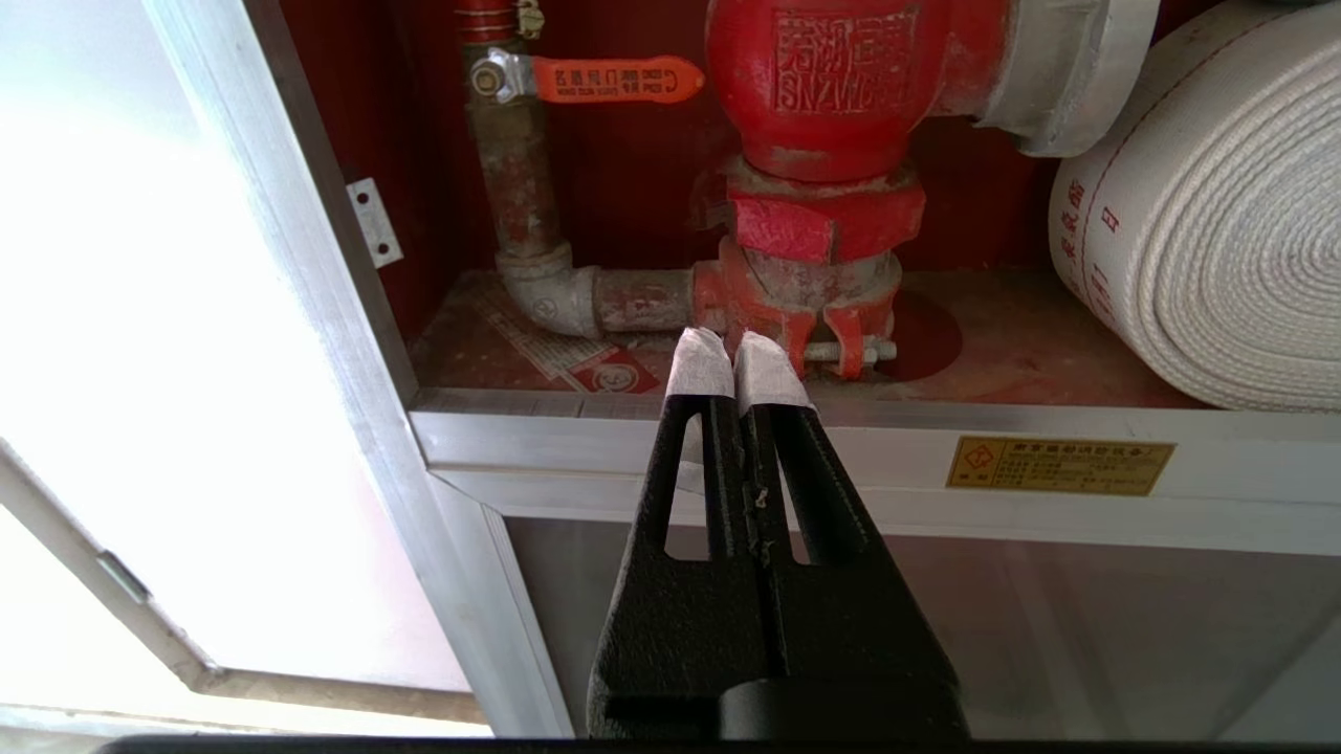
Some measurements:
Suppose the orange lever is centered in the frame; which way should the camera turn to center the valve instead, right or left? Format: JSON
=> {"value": "right"}
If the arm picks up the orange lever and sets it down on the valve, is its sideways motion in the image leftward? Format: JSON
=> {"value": "no"}
